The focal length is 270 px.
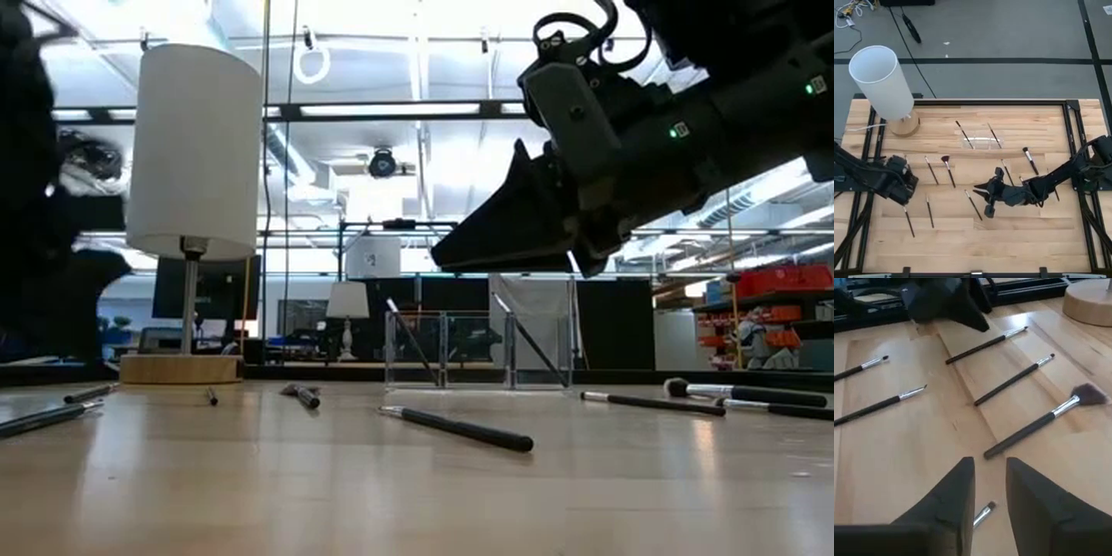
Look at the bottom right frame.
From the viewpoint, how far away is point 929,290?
0.27 metres

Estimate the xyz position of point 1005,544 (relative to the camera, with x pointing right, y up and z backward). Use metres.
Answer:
(0.021, -0.082, -0.174)

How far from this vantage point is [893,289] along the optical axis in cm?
54.8

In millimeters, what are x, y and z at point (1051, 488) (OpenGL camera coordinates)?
(22, -20, -78)

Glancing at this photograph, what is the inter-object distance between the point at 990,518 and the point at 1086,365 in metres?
0.23

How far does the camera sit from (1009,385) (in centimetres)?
30.8

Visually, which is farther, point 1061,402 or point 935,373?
point 935,373

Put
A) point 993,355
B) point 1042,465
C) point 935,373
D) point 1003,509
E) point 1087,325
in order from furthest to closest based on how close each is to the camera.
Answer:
point 1087,325 > point 993,355 > point 935,373 > point 1042,465 > point 1003,509

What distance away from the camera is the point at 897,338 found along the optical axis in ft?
1.35

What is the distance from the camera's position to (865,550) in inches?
1.36

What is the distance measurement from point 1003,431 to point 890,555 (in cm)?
22.1

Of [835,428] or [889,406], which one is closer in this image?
[835,428]

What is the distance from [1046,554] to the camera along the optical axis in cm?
6.8

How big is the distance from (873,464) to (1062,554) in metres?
0.20

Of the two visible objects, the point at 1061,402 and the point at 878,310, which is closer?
the point at 1061,402

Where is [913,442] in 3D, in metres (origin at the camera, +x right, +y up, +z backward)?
(-0.054, -0.023, -0.246)

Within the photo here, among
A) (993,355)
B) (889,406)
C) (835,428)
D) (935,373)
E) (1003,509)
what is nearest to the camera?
(1003,509)

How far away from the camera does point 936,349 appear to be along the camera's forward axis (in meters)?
0.38

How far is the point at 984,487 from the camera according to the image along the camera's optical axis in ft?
0.68

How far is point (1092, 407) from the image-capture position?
27.5 cm

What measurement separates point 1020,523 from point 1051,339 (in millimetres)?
352

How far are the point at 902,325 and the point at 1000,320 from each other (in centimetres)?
16.1
